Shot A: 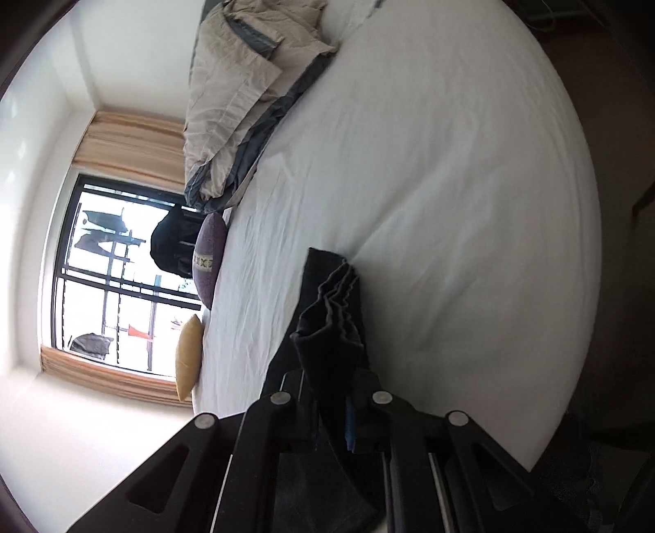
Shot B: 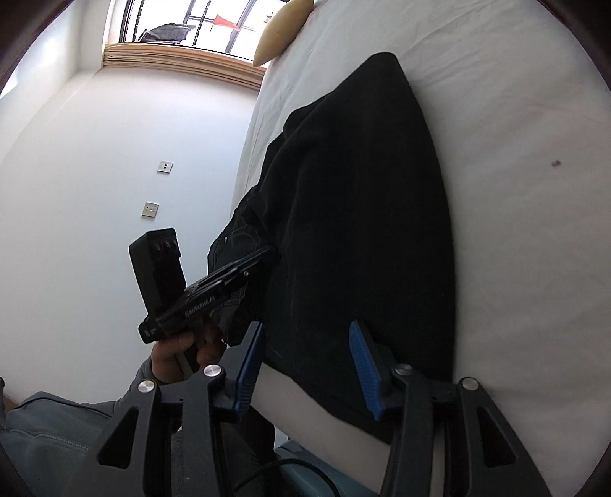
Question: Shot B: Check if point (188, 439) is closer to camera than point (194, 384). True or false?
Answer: True

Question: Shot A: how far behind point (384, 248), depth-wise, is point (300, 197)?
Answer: 19.0 cm

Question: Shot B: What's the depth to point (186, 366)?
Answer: 21.7 cm

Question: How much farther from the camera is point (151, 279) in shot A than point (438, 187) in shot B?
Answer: 234.0 cm

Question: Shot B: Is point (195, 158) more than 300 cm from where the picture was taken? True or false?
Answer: False

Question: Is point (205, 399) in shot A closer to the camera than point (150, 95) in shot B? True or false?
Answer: True

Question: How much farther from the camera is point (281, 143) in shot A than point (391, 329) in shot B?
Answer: 52.1 cm

